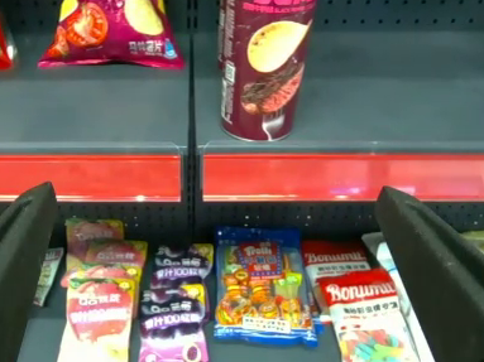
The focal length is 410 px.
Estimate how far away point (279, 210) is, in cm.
78.5
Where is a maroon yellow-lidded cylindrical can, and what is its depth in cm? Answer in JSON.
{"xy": [268, 8], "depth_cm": 28.5}
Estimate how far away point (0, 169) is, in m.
0.35
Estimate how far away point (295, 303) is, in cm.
67.8
